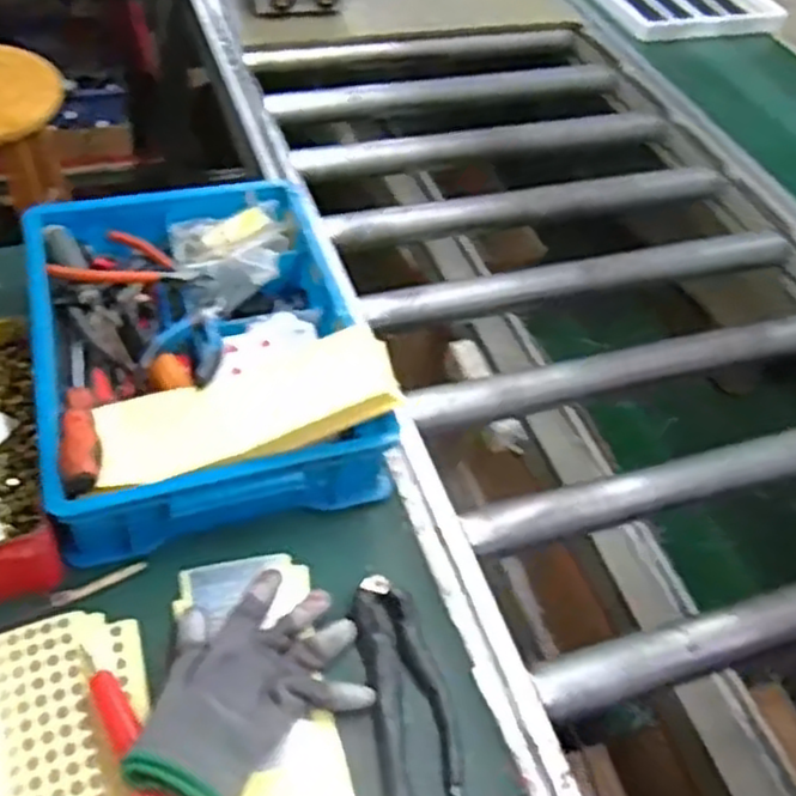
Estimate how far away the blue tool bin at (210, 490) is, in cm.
81.5
